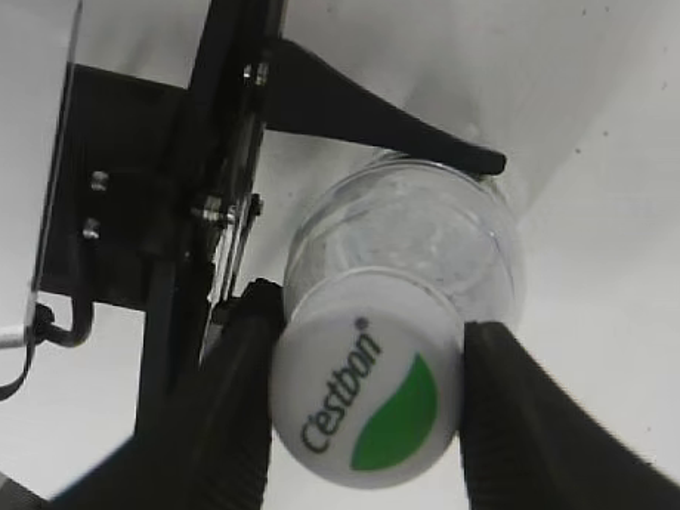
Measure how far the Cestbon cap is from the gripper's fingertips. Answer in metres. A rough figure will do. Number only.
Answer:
0.01
